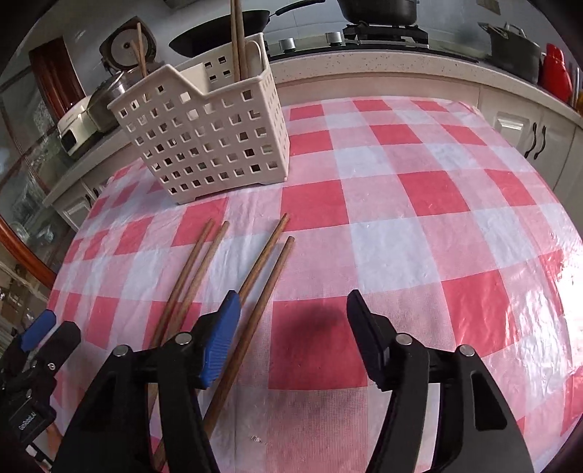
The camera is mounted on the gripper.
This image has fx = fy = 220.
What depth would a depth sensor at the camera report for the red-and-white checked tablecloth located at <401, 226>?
around 157 mm
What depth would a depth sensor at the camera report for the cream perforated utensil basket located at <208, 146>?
around 182 mm
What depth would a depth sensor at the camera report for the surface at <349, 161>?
around 220 mm
